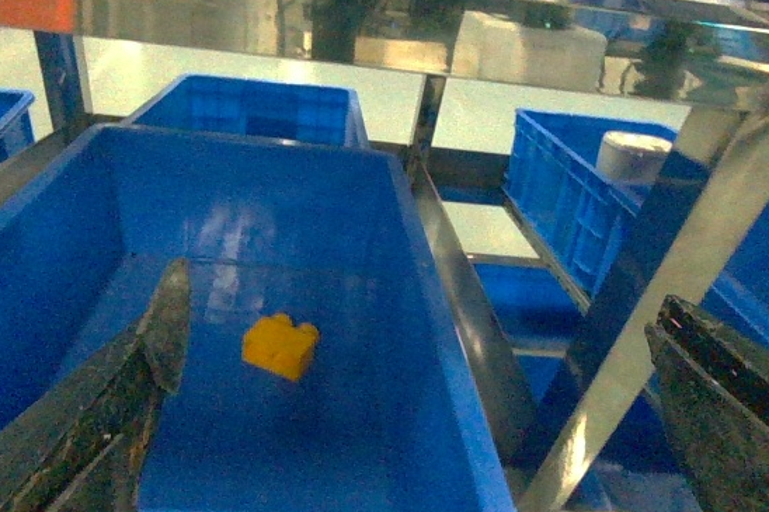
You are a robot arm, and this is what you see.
the yellow block at pixel (281, 347) z distance from camera (mm): 556
the yellow block at pixel (281, 347) width across (mm): 72
